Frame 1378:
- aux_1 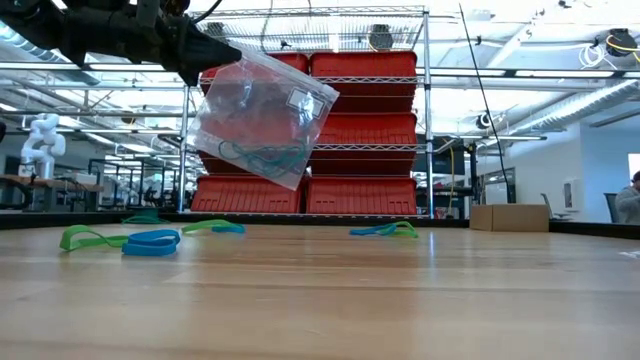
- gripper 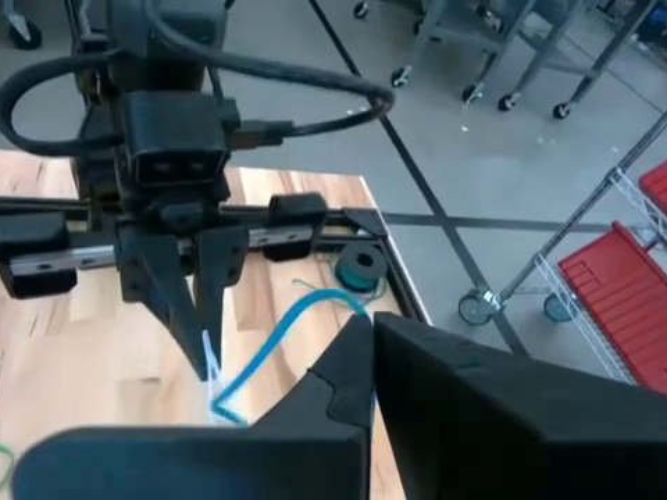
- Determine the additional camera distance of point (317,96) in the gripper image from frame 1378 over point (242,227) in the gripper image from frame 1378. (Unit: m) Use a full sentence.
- The additional distance from the camera to point (317,96) in the gripper image from frame 1378, beyond point (242,227) in the gripper image from frame 1378, is 2.26 meters.
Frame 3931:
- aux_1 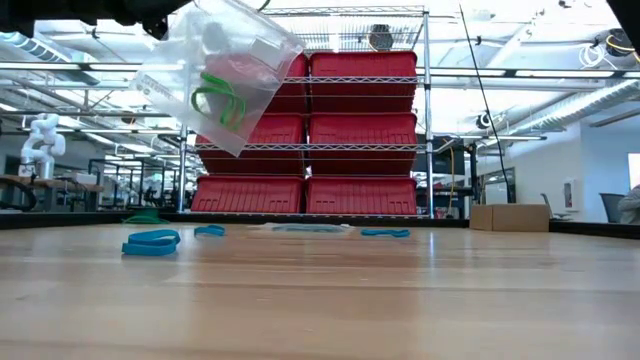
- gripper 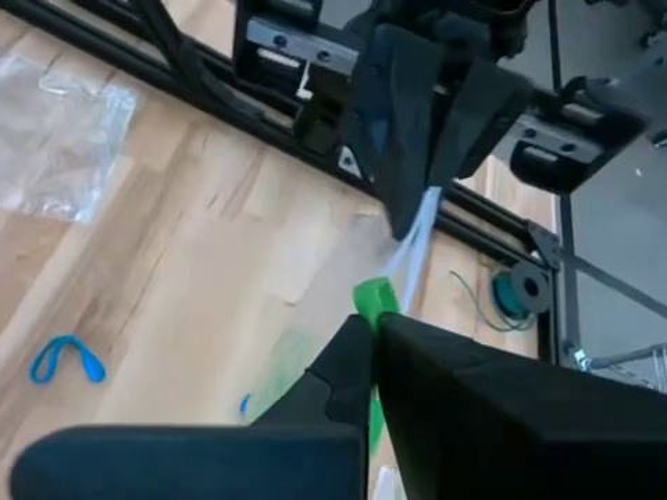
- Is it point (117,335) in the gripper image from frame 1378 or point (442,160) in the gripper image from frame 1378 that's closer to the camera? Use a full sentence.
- Of point (117,335) in the gripper image from frame 1378 and point (442,160) in the gripper image from frame 1378, the one in front from the camera's view is point (117,335) in the gripper image from frame 1378.
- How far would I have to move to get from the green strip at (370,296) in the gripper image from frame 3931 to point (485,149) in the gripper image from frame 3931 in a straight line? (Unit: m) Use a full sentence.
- Measured in 3D, the distance from the green strip at (370,296) in the gripper image from frame 3931 to point (485,149) in the gripper image from frame 3931 is 0.13 meters.
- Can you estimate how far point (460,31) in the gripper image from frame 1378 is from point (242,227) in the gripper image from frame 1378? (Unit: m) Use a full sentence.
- Measured in 3D, the distance from point (242,227) in the gripper image from frame 1378 to point (460,31) in the gripper image from frame 1378 is 3.13 meters.
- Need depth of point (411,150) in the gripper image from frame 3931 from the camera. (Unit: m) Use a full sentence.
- In camera coordinates, point (411,150) in the gripper image from frame 3931 has a depth of 0.17 meters.
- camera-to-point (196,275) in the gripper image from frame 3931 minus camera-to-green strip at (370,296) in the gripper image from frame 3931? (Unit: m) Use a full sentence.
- Point (196,275) in the gripper image from frame 3931 is farther from the camera than the green strip at (370,296) in the gripper image from frame 3931 by 0.31 meters.
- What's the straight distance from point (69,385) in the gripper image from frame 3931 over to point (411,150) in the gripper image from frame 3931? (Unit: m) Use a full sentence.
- distance from point (69,385) in the gripper image from frame 3931 to point (411,150) in the gripper image from frame 3931 is roughly 0.32 meters
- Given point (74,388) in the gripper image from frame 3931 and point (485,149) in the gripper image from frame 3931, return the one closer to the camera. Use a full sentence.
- Comparing point (74,388) in the gripper image from frame 3931 and point (485,149) in the gripper image from frame 3931, the smaller distance from the camera belongs to point (485,149) in the gripper image from frame 3931.
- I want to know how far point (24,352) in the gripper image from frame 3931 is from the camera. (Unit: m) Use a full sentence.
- From where the picture was taken, point (24,352) in the gripper image from frame 3931 is about 0.33 meters away.
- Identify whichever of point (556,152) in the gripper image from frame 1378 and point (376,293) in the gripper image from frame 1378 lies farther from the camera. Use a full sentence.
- In terms of distance to the camera, between point (556,152) in the gripper image from frame 1378 and point (376,293) in the gripper image from frame 1378 the larger belongs to point (556,152) in the gripper image from frame 1378.
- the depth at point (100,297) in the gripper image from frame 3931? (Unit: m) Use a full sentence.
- From where the picture was taken, point (100,297) in the gripper image from frame 3931 is about 0.37 meters away.
